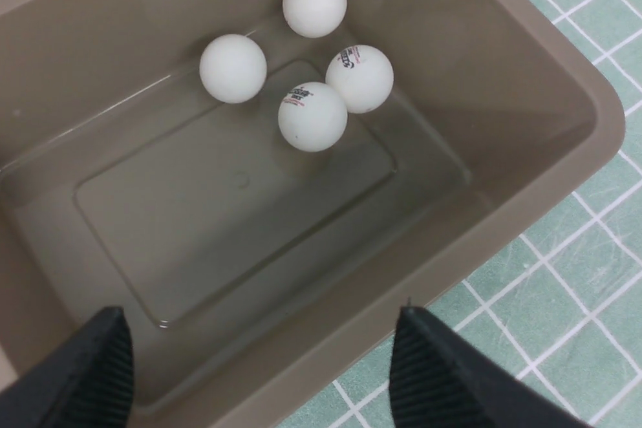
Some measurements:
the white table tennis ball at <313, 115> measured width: 39 mm
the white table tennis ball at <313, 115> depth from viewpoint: 323 mm
